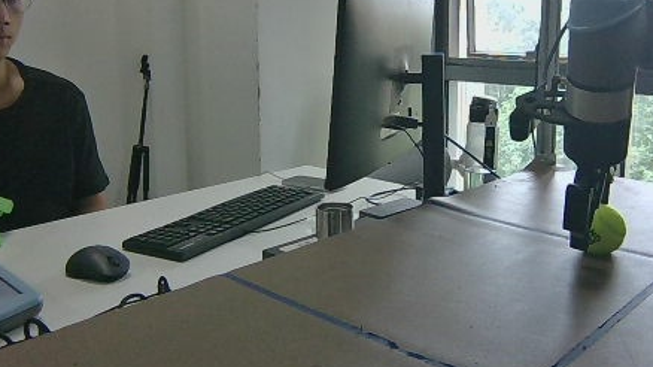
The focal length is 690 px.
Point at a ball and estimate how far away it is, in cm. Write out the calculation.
Location: (609, 229)
Endpoints: (603, 255), (612, 207)
Size in pixels = √((612 - 603)² + (255 - 207)²) = 49 px
True size ≈ 6.2 cm
Distance = focal length · true size / size in pixels = 690 · 6.2 / 49 = 87.3 cm
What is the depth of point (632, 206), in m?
1.125
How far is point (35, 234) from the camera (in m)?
1.269
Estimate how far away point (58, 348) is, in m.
0.637
